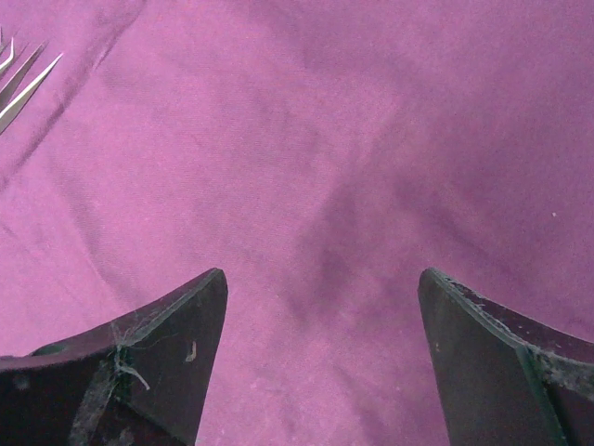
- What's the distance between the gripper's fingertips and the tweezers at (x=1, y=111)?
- Distance from the claw tips to the tweezers at (x=1, y=111) is estimated at 27.0cm.
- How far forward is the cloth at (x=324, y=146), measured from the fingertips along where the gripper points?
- The approach depth from the fingertips to the cloth at (x=324, y=146) is about 10.1cm.
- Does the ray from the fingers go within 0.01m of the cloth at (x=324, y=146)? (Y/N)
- N
